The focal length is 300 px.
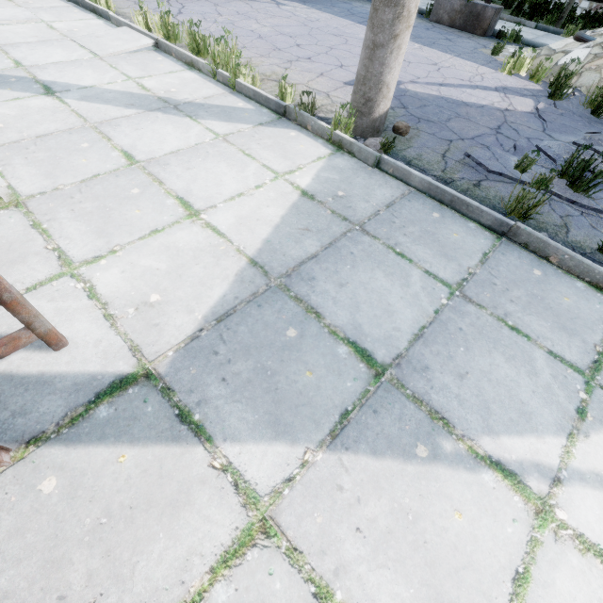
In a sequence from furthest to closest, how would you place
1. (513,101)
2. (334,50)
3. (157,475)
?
(334,50), (513,101), (157,475)

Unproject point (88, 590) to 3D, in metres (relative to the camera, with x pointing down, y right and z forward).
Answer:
(1.13, -0.84, 1.18)

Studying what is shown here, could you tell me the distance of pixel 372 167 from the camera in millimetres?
3383

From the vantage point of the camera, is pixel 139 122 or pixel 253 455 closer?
pixel 253 455

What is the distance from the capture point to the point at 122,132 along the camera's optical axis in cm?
330

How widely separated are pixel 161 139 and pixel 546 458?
4226 mm

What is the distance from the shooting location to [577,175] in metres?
3.39

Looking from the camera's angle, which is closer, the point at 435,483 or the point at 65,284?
the point at 435,483

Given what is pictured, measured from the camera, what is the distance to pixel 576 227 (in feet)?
10.1

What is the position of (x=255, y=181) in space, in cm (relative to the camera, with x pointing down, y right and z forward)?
(-119, -45, 300)

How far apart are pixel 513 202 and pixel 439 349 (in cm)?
208

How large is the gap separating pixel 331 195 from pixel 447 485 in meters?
2.50

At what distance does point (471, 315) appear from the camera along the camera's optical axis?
2.24 m

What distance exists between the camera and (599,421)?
183 cm

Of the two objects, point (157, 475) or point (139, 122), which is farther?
point (139, 122)

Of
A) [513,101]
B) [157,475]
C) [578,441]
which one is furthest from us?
[513,101]

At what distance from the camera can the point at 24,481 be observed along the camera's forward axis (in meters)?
1.37

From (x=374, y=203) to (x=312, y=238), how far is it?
0.86m

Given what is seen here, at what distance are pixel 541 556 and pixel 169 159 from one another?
13.0 feet

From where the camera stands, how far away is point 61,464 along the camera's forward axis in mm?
1422

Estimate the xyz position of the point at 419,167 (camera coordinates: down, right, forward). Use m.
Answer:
(-1.57, 1.38, 3.52)

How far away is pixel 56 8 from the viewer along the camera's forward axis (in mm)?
5816

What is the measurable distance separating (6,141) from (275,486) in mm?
4009
